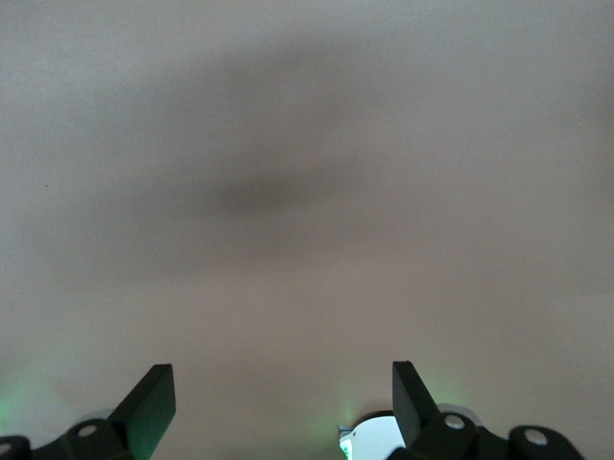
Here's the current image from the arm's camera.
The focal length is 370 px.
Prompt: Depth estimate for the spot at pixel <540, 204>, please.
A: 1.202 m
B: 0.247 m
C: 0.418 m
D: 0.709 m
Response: C

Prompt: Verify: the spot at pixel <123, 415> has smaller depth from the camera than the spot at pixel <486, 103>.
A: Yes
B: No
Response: A

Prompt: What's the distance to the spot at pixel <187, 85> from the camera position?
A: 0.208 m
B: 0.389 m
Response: B

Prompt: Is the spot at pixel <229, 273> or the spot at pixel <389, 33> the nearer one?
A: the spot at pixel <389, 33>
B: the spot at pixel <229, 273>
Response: A

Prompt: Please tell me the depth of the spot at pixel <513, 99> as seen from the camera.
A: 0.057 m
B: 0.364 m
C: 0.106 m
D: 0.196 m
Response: B

